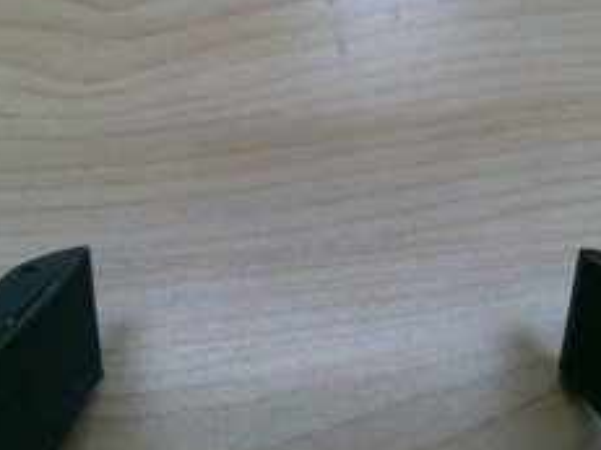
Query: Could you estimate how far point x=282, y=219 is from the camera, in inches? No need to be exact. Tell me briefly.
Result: 5 inches, roughly.
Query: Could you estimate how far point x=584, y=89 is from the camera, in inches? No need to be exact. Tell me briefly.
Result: 6 inches, roughly.
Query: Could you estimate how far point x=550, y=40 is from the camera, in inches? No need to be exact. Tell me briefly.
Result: 6 inches, roughly.
